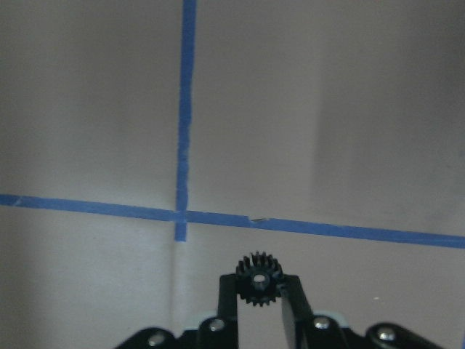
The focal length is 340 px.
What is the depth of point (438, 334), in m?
0.280
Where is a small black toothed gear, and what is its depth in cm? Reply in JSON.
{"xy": [259, 273], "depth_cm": 15.0}
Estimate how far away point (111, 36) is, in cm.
25.3
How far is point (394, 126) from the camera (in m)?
0.251
